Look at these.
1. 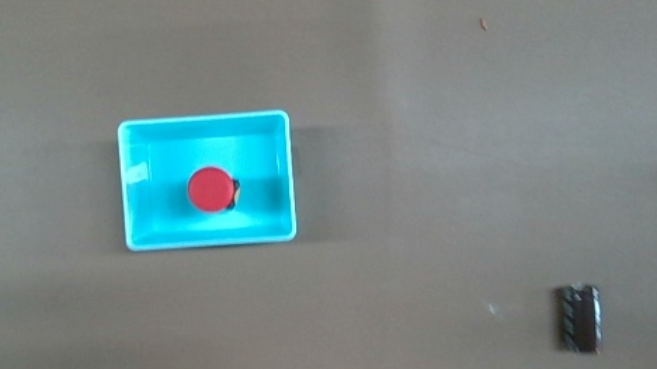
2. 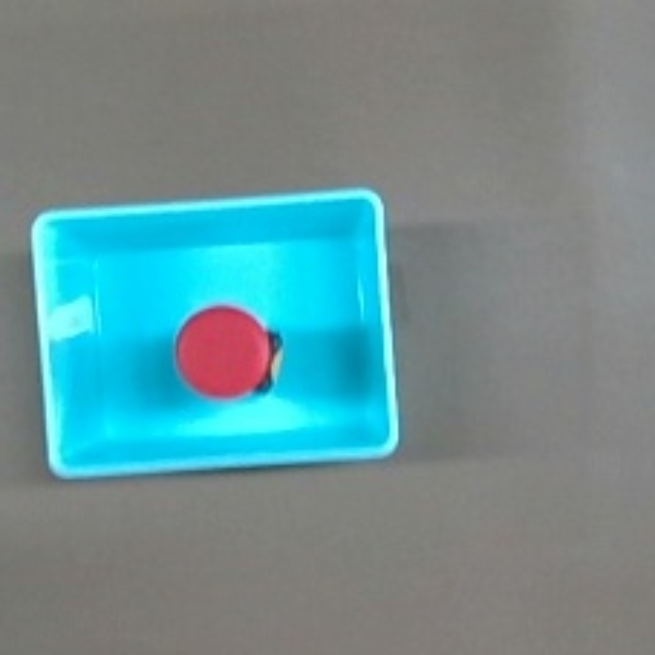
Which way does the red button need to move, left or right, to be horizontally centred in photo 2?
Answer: Right.
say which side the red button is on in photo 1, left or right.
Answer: Left.
